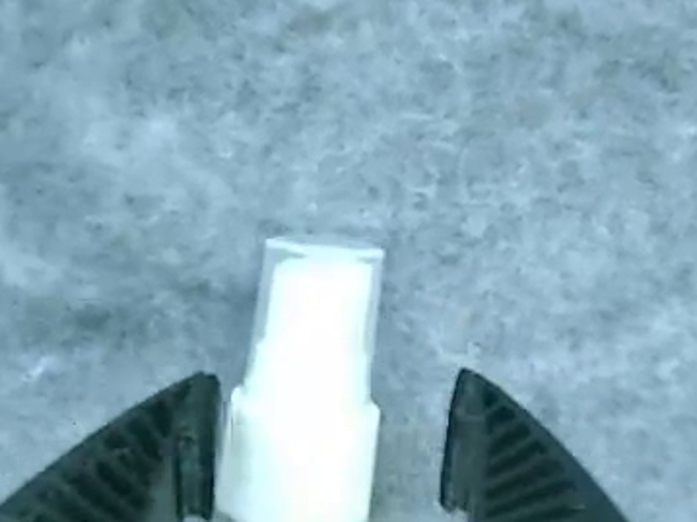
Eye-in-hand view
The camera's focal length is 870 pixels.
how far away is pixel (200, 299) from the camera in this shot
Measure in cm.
approx. 13.6 cm
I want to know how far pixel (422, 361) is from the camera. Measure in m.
approx. 0.137 m
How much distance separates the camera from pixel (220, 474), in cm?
approx. 12.1 cm
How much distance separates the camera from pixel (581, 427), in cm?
approx. 13.9 cm
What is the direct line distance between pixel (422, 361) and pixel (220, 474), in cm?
approx. 3.6 cm
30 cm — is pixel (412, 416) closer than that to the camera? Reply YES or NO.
YES
